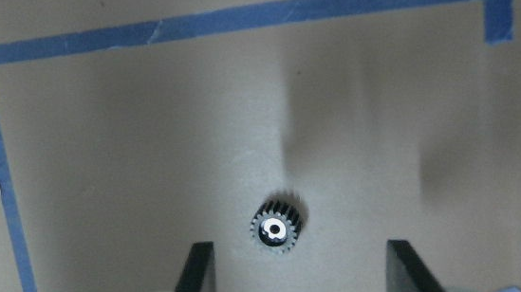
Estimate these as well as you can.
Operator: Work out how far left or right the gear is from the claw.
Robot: 7 millimetres left.
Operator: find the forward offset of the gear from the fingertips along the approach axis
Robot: Approx. 38 millimetres.
